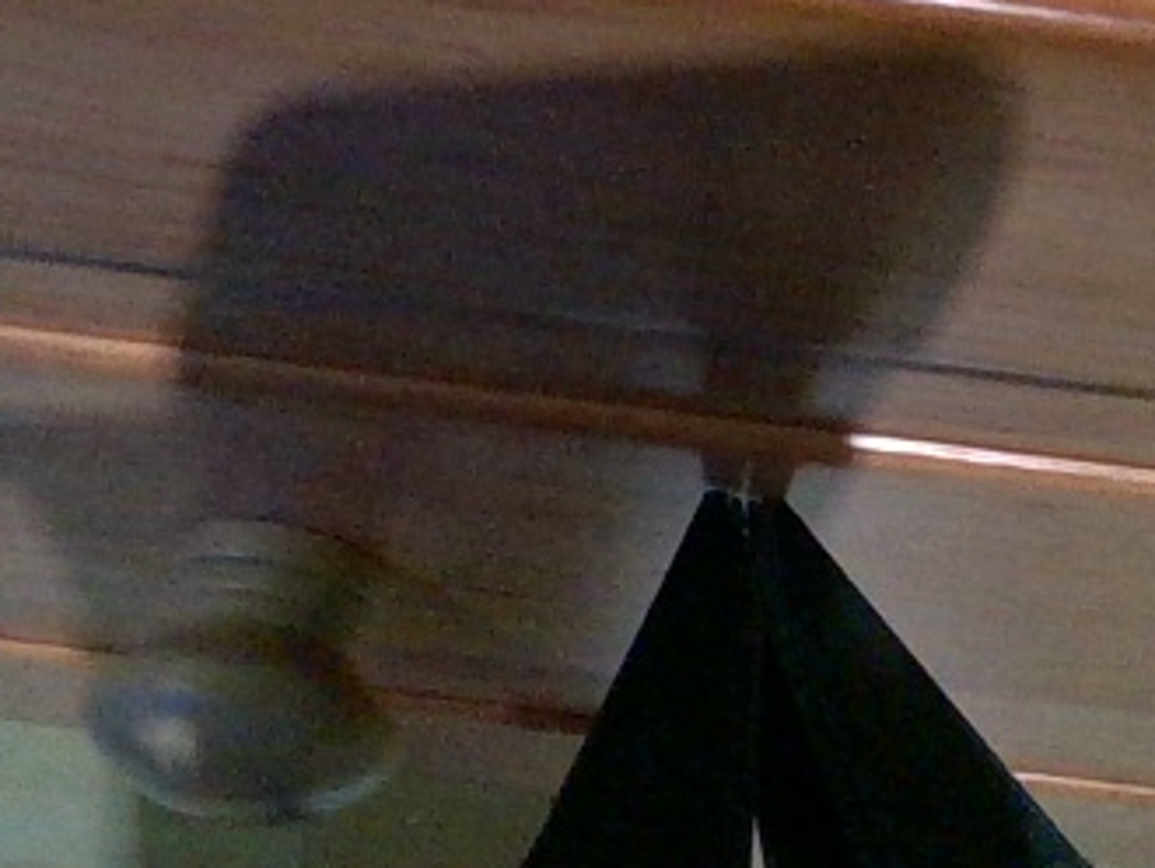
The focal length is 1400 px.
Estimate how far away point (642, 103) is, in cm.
6.7
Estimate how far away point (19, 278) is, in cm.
8.4
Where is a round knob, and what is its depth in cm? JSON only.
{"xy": [239, 708], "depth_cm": 10.2}
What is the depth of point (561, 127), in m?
0.07
